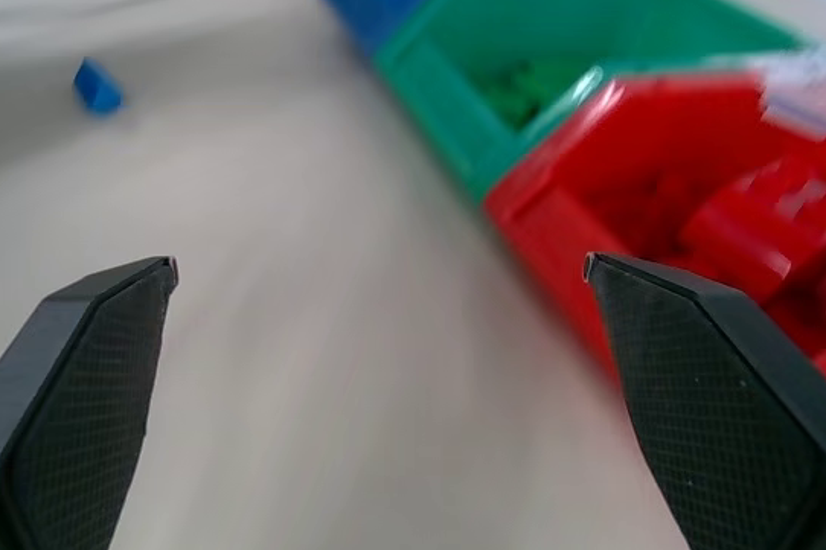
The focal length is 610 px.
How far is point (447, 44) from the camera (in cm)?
30.7
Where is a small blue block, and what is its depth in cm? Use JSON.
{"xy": [101, 96], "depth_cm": 28.7}
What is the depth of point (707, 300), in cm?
7.4
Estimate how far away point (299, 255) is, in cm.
23.7
